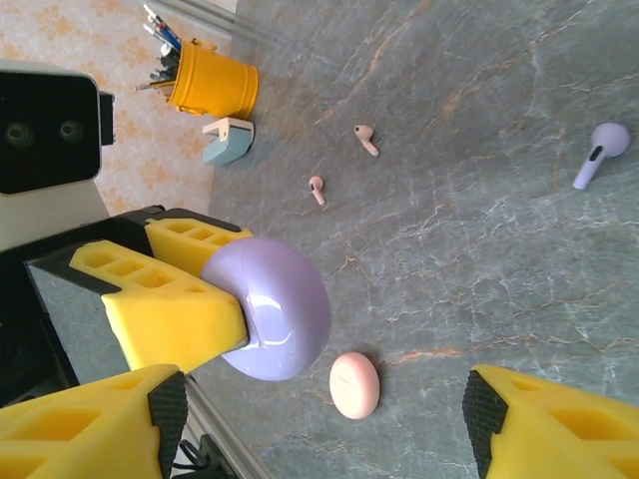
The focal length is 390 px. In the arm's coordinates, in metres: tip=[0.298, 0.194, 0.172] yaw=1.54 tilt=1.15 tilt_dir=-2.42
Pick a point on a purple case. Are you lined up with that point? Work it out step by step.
Purple case: pixel (270, 309)
Going straight down, the gripper lands at: (615, 363)
Offset right in the image ≈ -0.025 m
Offset up in the image ≈ 0.019 m
Image right, in the arm's axes = (cos(yaw), sin(yaw)) = (cos(1.54), sin(1.54)) = (0.031, 1.000)
Image up, in the arm's axes = (-sin(yaw), cos(yaw)) = (-1.000, 0.031)
Move = offset right * image right + offset up * image up = -0.025 * (0.031, 1.000) + 0.019 * (-1.000, 0.031) = (-0.020, -0.024) m
Goal = tip + move = (0.298, 0.194) + (-0.020, -0.024) = (0.278, 0.170) m
Distance to move = sqrt((-0.020)^2 + (-0.024)^2) = 0.031 m
Lined up (within 0.02 m)? 0.031 >= 0.02, so no
